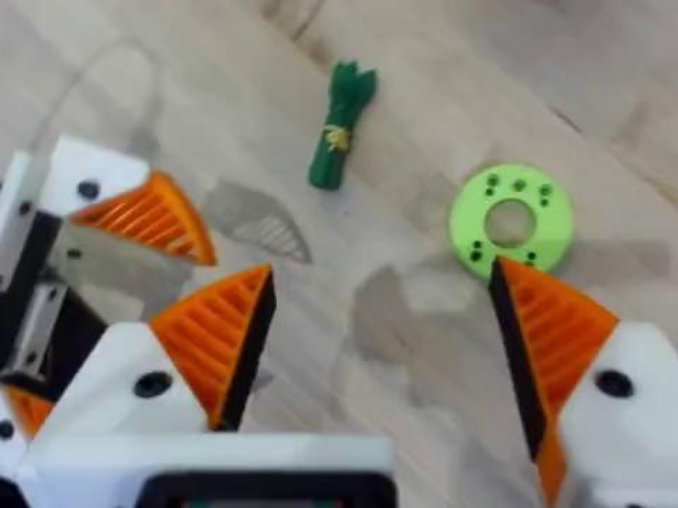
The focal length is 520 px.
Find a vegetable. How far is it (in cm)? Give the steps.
Position in the image: (341, 124)
Opposite edges: (328, 189), (357, 62)
Size in the image = √((357 - 328)² + (189 - 62)²) = 130 px
Physical size ≈ 10.6 cm
Depth = focal length × physical size / size in the image = 520 × 10.6 / 130 = 42.4 cm
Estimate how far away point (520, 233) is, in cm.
39.6
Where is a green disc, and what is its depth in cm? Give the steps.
Position in the image: (513, 222)
Opposite edges: (449, 227), (573, 211)
Size in the image = √((573 - 449)² + (227 - 211)²) = 125 px
Physical size ≈ 8.9 cm
Depth = focal length × physical size / size in the image = 520 × 8.9 / 125 = 37.0 cm
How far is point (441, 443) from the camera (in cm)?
41.2
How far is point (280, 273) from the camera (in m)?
0.433
